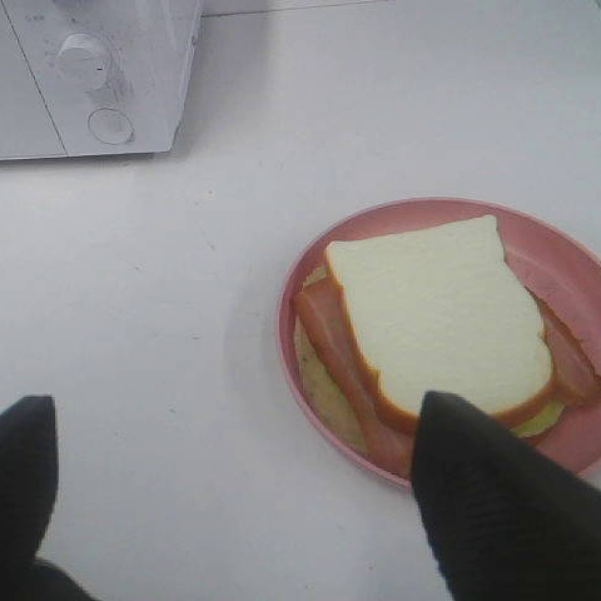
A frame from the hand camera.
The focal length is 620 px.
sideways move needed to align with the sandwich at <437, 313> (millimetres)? 122 mm to the right
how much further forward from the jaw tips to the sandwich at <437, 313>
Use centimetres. roughly 23.0 cm
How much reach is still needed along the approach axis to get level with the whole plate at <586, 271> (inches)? roughly 10.3 in
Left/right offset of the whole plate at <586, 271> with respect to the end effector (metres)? 0.224 m to the right
